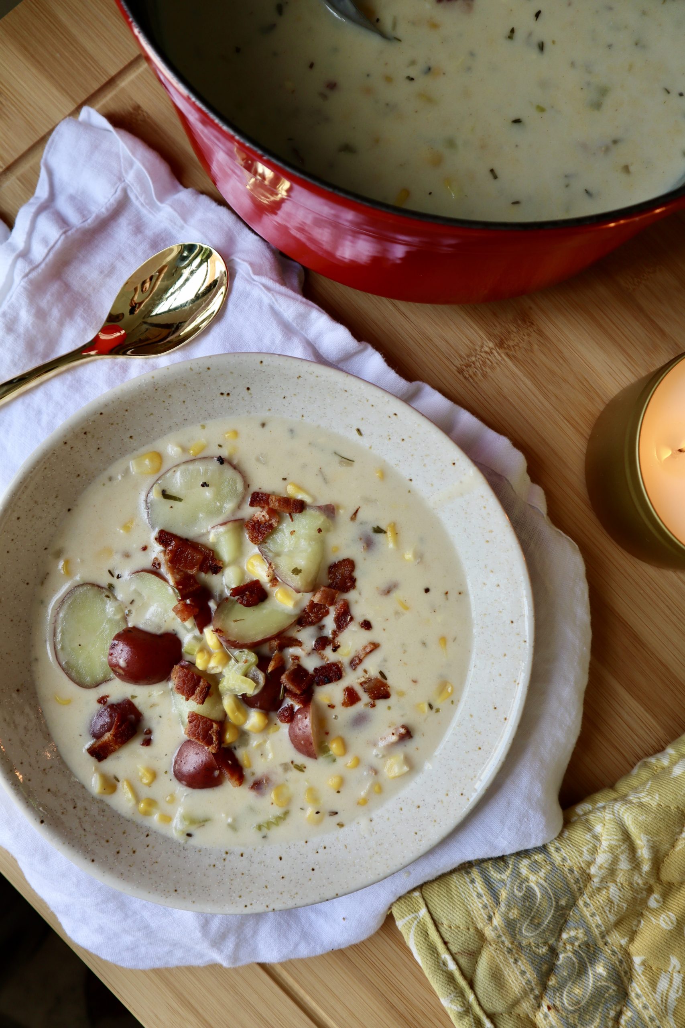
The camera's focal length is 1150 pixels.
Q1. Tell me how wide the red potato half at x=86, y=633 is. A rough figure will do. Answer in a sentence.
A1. Measured across, the red potato half at x=86, y=633 comes to 29 mm.

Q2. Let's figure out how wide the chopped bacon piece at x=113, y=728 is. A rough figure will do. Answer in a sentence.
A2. The chopped bacon piece at x=113, y=728 is roughly 17 mm across.

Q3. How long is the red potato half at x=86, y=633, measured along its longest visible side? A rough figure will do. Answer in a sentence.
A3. Based on the photo, the length of the red potato half at x=86, y=633 is estimated at 44 mm.

